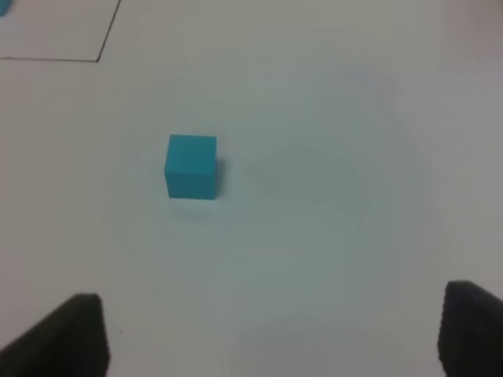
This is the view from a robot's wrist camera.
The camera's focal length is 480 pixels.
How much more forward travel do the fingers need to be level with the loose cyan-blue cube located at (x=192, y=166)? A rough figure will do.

27 cm

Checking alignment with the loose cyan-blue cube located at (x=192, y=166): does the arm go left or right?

left

